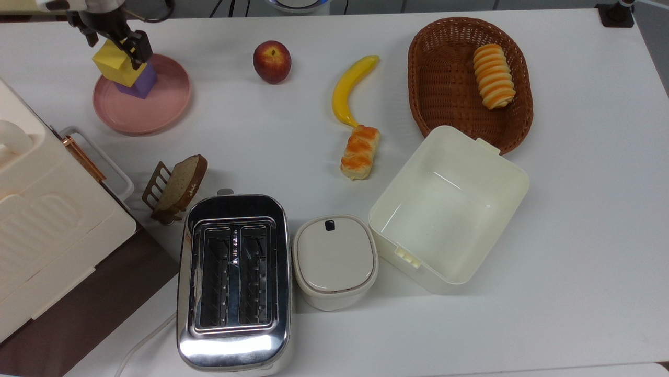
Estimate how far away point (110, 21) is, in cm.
75.5
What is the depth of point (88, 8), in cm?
71.2
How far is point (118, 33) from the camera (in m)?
0.797
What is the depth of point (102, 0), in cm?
70.3
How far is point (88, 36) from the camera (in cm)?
85.3
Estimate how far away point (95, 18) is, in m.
0.742
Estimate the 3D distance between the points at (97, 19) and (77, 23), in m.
0.128
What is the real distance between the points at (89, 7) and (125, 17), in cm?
7.8
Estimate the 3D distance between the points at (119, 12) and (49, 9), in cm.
10.0
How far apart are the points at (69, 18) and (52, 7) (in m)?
0.134
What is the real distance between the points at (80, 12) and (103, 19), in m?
0.034
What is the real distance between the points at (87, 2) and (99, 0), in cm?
1.8
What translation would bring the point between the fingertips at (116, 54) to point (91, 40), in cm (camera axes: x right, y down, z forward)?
-3.7, -2.1, -2.2
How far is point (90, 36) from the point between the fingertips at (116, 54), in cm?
5.2
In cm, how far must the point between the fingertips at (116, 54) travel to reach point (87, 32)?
7.1
